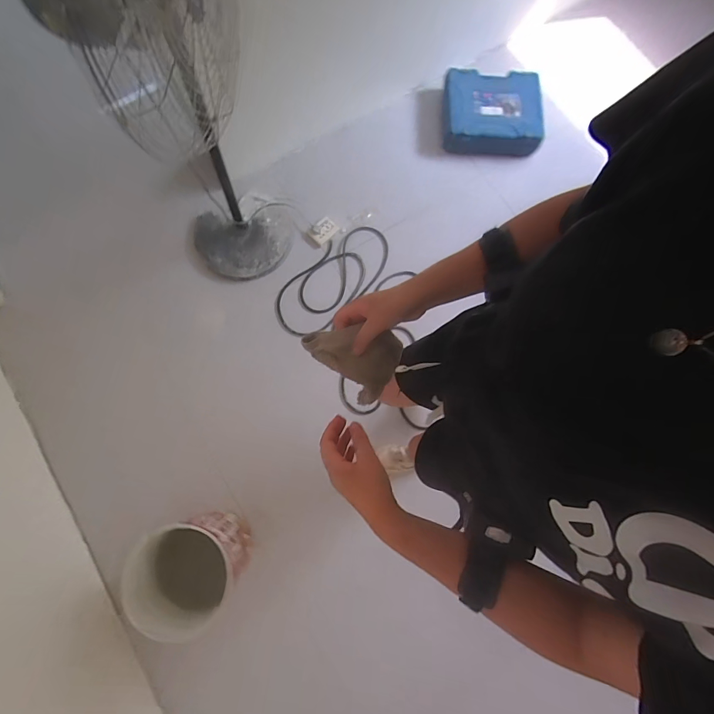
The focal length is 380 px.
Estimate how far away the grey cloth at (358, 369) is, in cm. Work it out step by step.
Edges: (311, 333), (378, 400)
Real size: about 12.6 cm
Size in the image = sqrt((378 - 311)^2 + (400 - 333)^2) = 95 px
Distance = focal length * real size / size in the image = 380 * 12.6 / 95 = 50.4 cm
